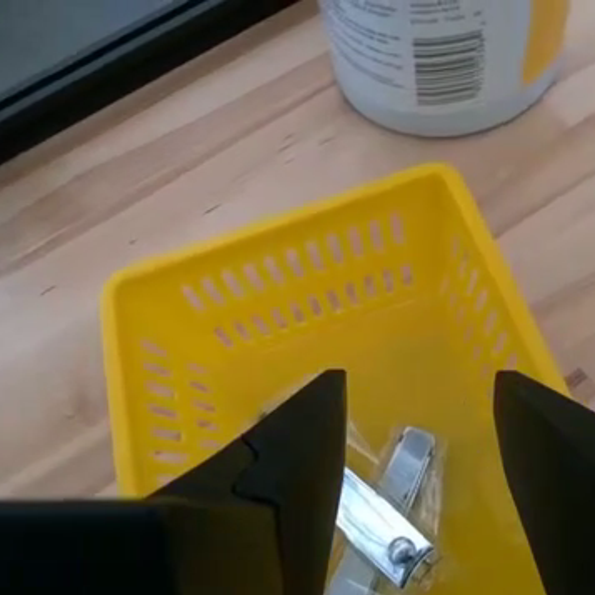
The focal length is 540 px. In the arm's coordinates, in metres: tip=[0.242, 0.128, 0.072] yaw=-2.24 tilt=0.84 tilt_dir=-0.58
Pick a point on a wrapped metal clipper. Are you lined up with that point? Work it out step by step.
Wrapped metal clipper: pixel (395, 499)
Where the gripper would land if it went straight down: (428, 470)
Offset right in the image ≈ -0.011 m
Offset up in the image ≈ -0.009 m
Image right, in the arm's axes = (cos(yaw), sin(yaw)) = (cos(-2.24), sin(-2.24)) = (-0.620, -0.784)
Image up, in the arm's axes = (-sin(yaw), cos(yaw)) = (0.784, -0.620)
Move = offset right × image right + offset up × image up = -0.011 × (-0.620, -0.784) + (-0.009) × (0.784, -0.620) = (0.000, 0.014) m
New position = tip + move = (0.242, 0.128) + (0.000, 0.014) = (0.242, 0.142) m
Distance to move = √(0.000² + 0.014²) = 0.014 m
Lined up (within 0.02 m)? 0.014 < 0.02, so yes
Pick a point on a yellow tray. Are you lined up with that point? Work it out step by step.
Yellow tray: pixel (287, 234)
Where the gripper would land if it went straight down: (428, 470)
Offset right in the image ≈ -0.039 m
Offset up in the image ≈ 0.061 m
Image right, in the arm's axes = (cos(yaw), sin(yaw)) = (cos(-2.24), sin(-2.24)) = (-0.620, -0.784)
Image up, in the arm's axes = (-sin(yaw), cos(yaw)) = (0.784, -0.620)
Move = offset right × image right + offset up × image up = -0.039 × (-0.620, -0.784) + 0.061 × (0.784, -0.620) = (0.072, -0.007) m
New position = tip + move = (0.242, 0.128) + (0.072, -0.007) = (0.314, 0.121) m
Distance to move = √(0.072² + (-0.007)²) = 0.072 m
Lined up (within 0.02 m)? 0.072 ≥ 0.02, so no
